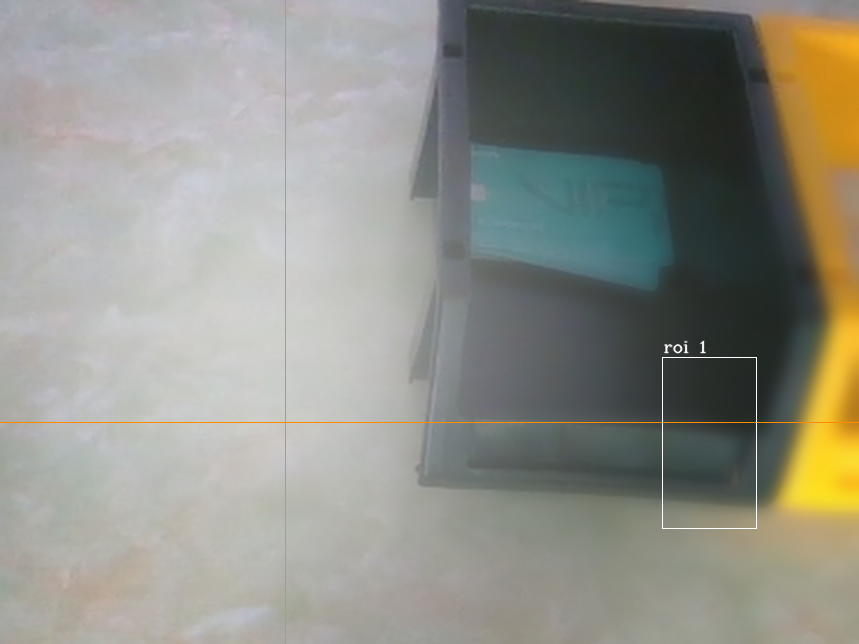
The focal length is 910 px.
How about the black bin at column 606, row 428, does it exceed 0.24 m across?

No

